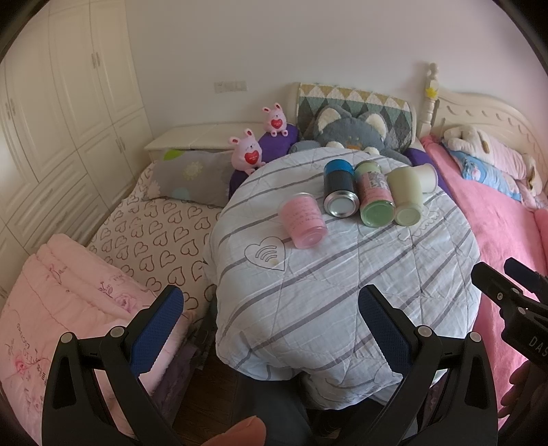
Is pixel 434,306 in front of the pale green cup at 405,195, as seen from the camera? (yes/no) Yes
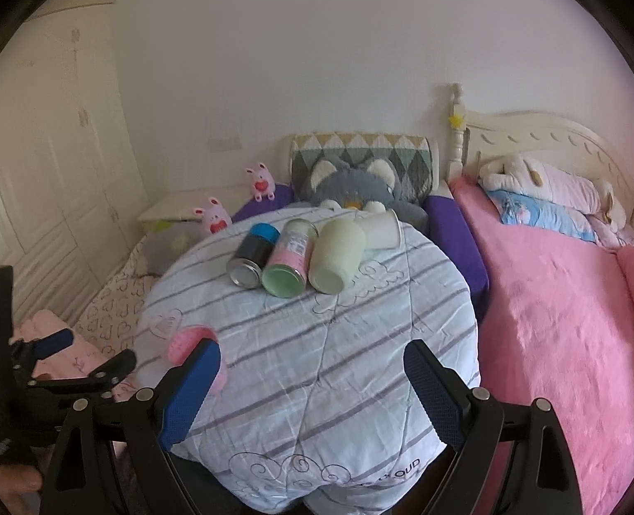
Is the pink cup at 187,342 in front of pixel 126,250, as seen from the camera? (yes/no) Yes
